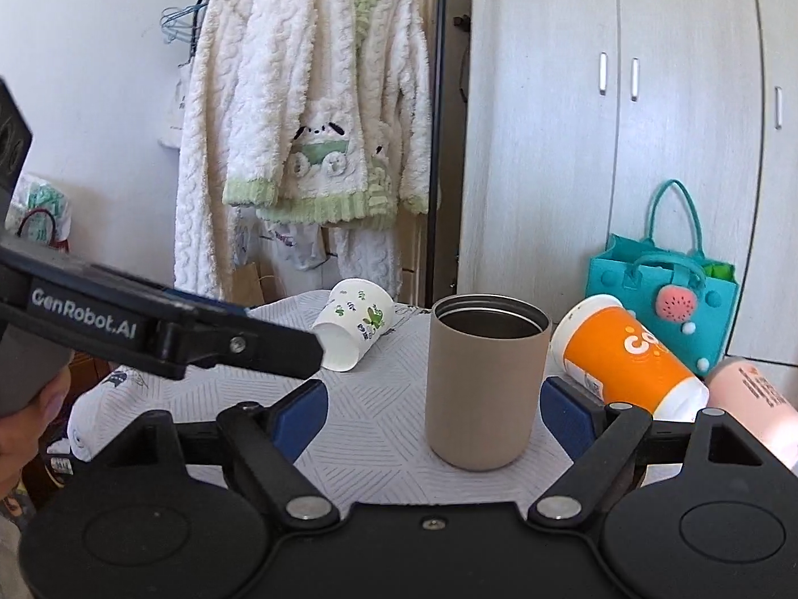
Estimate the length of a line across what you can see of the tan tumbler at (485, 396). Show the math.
True size ≈ 11.5 cm
Endpoints: (481, 470), (492, 295)
Size in pixels = √((492 - 481)² + (470 - 295)²) = 175 px
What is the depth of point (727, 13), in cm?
60.7
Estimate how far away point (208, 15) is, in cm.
72.5
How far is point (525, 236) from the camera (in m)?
0.949
